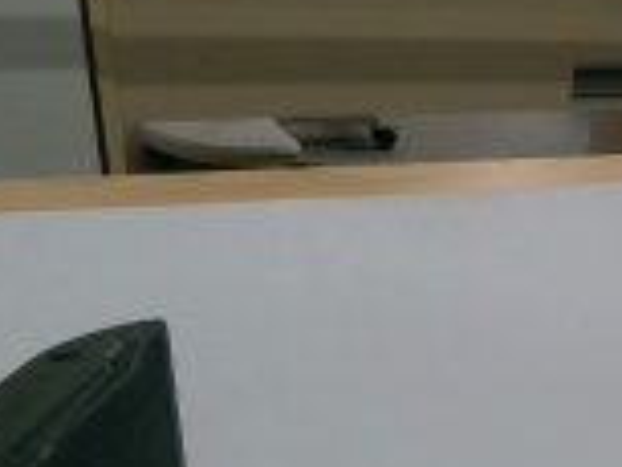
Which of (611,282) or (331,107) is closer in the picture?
(611,282)

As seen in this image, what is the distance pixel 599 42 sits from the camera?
1.546 m

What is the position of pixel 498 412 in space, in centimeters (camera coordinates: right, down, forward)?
(6.2, 5.9, 28.5)

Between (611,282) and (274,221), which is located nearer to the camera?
(611,282)

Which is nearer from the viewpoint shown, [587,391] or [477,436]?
[477,436]

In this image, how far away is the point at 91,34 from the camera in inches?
55.19

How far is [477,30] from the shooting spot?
1506mm

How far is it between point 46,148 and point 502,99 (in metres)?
0.745

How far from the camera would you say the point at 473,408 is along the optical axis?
0.947 ft

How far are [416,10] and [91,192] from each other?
3.512ft

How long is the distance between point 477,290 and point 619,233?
0.321 ft

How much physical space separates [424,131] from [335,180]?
1.670 metres

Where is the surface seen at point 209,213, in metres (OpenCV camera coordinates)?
(-0.045, -0.009, 0.435)

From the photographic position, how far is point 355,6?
57.46 inches

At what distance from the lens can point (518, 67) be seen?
1.548 metres

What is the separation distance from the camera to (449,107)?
1.565m

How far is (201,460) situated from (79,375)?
194 millimetres

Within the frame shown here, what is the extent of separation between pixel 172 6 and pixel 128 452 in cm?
139.5

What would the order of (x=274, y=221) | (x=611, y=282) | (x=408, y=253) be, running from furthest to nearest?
(x=274, y=221) > (x=408, y=253) > (x=611, y=282)

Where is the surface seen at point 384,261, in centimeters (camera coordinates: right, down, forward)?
(3.3, 1.2, 38.8)

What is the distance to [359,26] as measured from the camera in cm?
147.7

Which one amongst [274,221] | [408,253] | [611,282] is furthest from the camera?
[274,221]

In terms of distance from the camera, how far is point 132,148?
59.93 inches
